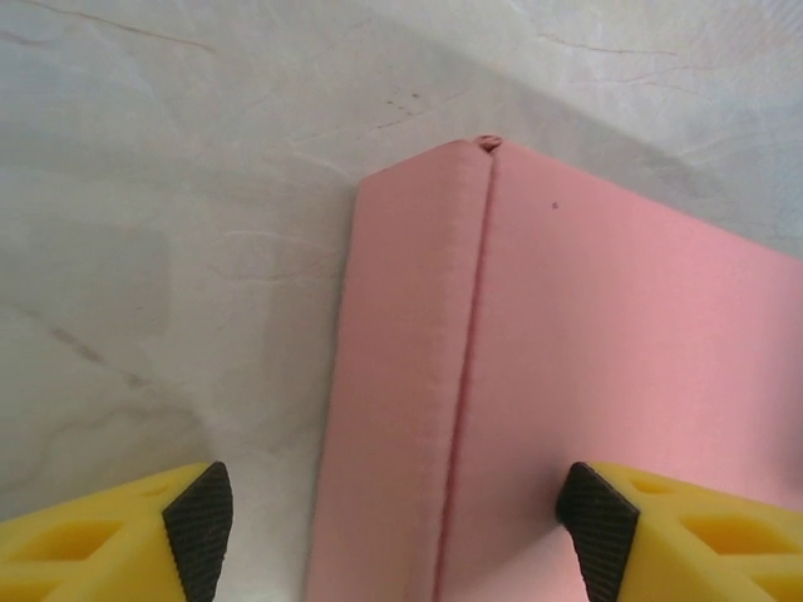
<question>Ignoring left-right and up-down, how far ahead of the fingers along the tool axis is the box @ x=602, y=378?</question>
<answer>13 mm</answer>
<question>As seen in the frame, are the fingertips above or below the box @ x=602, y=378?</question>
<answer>below</answer>
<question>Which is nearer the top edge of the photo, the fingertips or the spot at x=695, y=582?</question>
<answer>the fingertips</answer>
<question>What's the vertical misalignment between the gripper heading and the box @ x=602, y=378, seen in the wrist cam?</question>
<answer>up 16 mm</answer>
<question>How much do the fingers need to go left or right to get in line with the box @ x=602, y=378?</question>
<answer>right 41 mm</answer>
